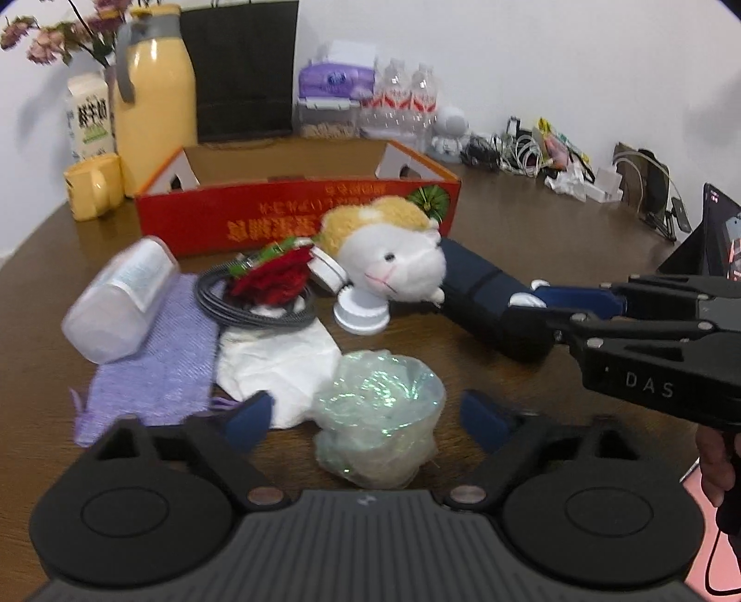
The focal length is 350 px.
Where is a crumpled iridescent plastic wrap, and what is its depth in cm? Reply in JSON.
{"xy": [379, 417], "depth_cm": 12.8}
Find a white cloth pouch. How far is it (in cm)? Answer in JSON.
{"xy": [278, 361], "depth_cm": 19.9}
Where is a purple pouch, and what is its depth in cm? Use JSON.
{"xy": [158, 370], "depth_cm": 18.1}
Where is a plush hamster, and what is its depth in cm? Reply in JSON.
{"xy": [393, 260], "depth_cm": 21.9}
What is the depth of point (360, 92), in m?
0.520
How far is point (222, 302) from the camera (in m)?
0.203
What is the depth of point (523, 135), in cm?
73.6
